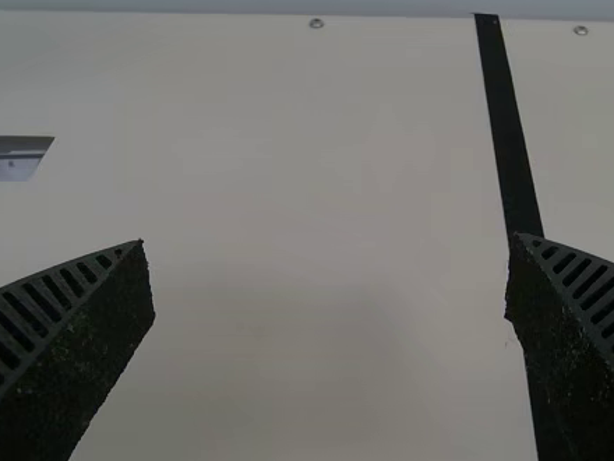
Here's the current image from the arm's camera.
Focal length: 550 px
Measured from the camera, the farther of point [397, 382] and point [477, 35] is point [477, 35].
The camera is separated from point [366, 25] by five hundred forty-one millimetres.
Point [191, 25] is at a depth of five hundred sixty-one millimetres.
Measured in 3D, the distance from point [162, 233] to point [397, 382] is one hundred eighty-five millimetres.
